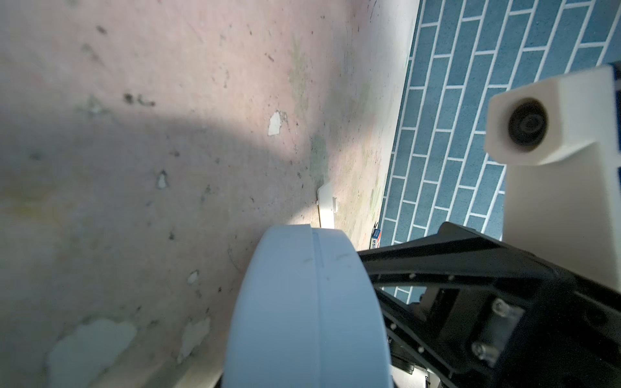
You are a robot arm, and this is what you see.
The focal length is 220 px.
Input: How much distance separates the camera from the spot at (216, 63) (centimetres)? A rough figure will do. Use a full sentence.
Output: In camera coordinates, the spot at (216, 63) has a depth of 7 centimetres.
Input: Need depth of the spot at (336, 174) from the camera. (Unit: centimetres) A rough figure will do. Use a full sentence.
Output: From where the picture was taken, the spot at (336, 174) is about 20 centimetres away.
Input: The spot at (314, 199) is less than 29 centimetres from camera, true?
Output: Yes.
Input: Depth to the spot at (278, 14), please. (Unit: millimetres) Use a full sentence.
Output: From the lens, the spot at (278, 14) is about 91 millimetres away.
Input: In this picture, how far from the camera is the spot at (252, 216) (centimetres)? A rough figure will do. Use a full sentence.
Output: The estimated depth of the spot at (252, 216) from the camera is 10 centimetres.
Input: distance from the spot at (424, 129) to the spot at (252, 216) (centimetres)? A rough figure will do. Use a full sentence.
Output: Going straight from the spot at (424, 129) to the spot at (252, 216) covers 61 centimetres.
